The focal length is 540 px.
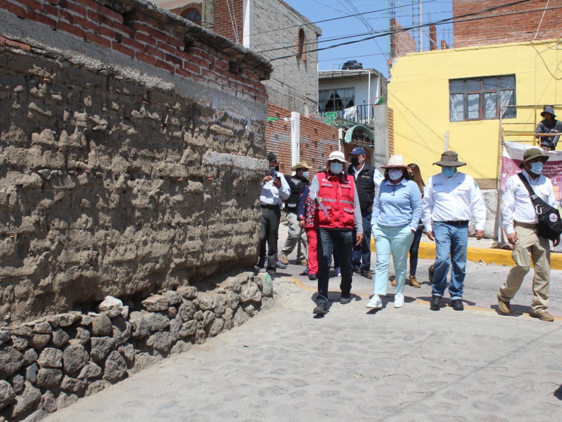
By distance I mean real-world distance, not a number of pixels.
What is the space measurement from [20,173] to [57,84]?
2.31ft

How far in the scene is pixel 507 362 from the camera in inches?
175

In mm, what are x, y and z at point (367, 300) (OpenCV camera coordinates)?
(1047, 1077, 6527)

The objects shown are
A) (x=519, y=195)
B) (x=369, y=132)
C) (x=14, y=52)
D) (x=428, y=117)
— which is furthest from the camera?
(x=369, y=132)

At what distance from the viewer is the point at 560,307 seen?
6537mm

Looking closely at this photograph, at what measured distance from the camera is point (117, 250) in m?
4.31

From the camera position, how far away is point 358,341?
16.7 ft

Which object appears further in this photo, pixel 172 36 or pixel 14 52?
pixel 172 36

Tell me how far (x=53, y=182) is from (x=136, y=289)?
1.21m

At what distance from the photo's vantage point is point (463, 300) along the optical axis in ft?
22.5

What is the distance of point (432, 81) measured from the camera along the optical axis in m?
15.7

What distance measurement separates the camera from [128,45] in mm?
4419

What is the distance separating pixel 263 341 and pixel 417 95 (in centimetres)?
1245

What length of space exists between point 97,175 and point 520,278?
14.3 feet

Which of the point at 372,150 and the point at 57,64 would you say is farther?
the point at 372,150

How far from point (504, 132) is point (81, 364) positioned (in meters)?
12.6

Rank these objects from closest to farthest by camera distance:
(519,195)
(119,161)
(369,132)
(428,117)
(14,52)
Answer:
(14,52) → (119,161) → (519,195) → (428,117) → (369,132)

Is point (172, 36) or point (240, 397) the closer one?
point (240, 397)

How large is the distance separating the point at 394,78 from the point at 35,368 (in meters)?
14.5

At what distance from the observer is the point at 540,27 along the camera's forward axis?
16.5 metres

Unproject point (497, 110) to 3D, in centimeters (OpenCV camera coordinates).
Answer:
(613, -284, 1532)

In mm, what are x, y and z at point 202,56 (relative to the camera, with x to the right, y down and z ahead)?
(-767, -1510, 5300)

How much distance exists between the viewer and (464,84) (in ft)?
51.0
